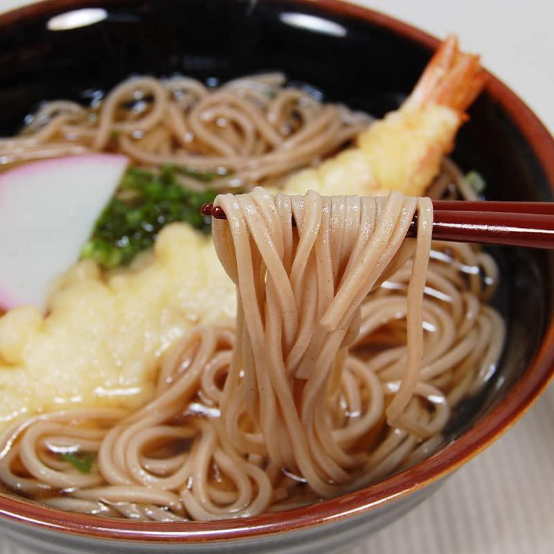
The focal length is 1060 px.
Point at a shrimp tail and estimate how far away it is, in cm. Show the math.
Pixel: (449, 79)
Opposite edges: (409, 109), (478, 55)
Size in the image = sqrt((478 - 409)^2 + (109 - 55)^2) = 88 px
Physical size: about 3.0 cm
Depth = focal length * physical size / size in the image = 1060 * 3.0 / 88 = 36.1 cm
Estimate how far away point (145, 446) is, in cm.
31.5
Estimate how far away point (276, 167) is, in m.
0.391
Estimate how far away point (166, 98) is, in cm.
41.0
